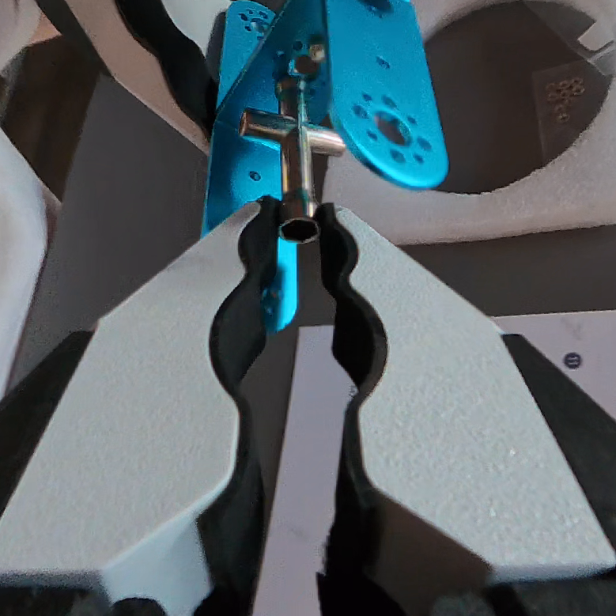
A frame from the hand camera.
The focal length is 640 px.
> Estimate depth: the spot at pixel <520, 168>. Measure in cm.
22.1
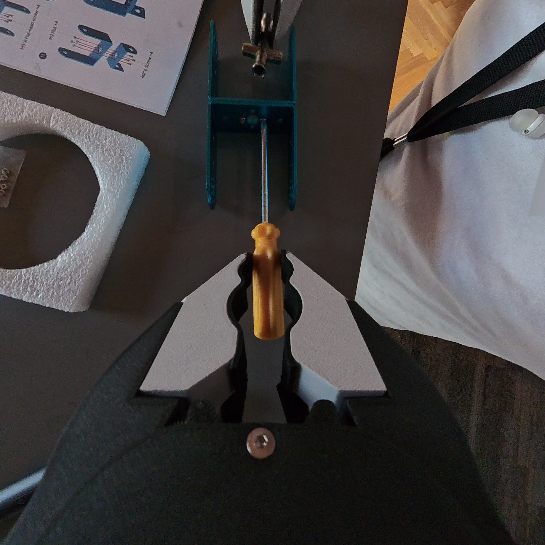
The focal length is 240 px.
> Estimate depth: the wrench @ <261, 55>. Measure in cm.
15.6
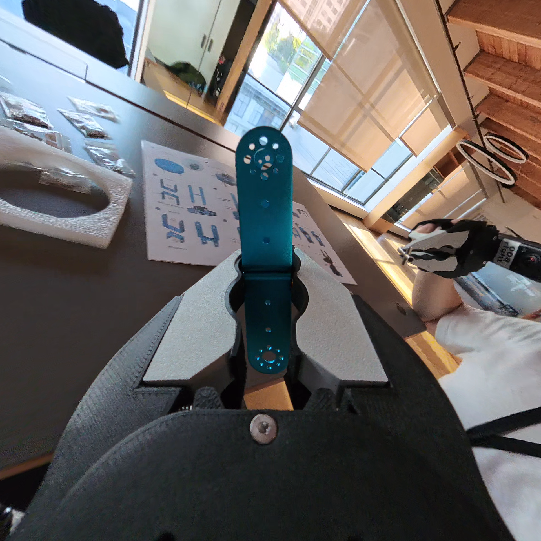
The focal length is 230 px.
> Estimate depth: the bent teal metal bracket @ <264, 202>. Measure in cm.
10.2
